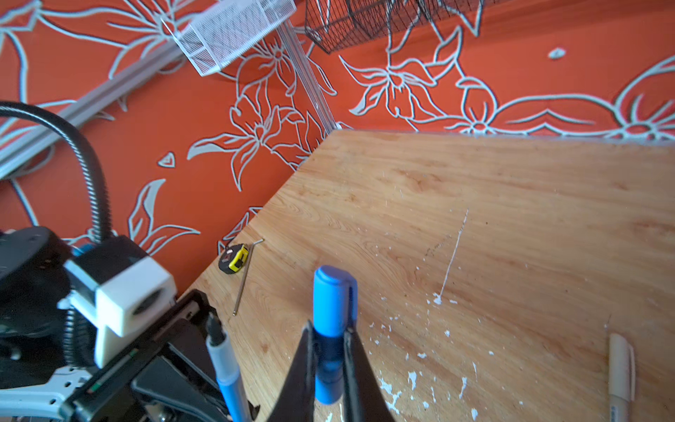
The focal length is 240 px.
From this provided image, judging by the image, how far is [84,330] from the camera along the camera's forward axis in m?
0.159

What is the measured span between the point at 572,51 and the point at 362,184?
42.0 cm

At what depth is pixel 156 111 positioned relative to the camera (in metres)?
0.566

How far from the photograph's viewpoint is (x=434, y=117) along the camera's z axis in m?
0.611

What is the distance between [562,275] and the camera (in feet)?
1.011

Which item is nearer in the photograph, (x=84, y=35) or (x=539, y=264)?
(x=539, y=264)

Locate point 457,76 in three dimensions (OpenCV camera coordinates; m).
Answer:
(0.275, -0.259, 0.510)

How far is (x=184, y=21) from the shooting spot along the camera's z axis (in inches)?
22.22

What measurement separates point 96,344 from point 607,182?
0.620 meters

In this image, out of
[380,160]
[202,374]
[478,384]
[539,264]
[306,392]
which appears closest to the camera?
[306,392]

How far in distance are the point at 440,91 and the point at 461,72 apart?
60mm

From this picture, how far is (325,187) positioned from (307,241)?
6.76 inches

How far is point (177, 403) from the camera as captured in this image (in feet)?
0.517

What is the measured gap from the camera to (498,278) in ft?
1.107

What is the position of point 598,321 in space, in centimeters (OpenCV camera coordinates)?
(30.4, 12.4, 26.7)

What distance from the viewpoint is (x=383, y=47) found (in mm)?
573

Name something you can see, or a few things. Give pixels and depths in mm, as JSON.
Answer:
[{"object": "tape measure", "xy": [233, 259], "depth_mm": 593}, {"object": "blue cap", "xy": [334, 303], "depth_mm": 83}, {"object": "thin metal rod", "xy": [243, 281], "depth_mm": 569}]

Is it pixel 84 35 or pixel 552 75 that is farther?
pixel 84 35
